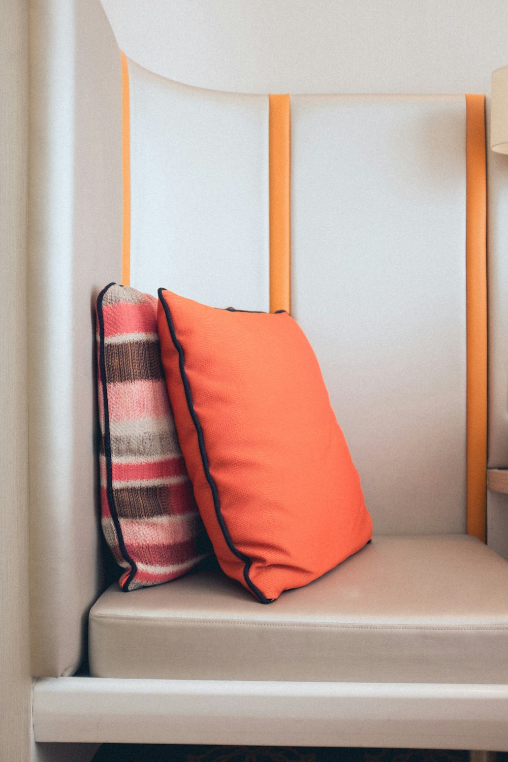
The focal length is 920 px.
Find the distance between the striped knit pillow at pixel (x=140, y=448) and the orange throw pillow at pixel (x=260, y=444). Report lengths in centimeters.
17.1
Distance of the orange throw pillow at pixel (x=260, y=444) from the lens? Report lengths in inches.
50.1
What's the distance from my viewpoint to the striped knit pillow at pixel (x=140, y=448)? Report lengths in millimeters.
1295
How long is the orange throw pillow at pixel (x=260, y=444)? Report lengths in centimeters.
41.5
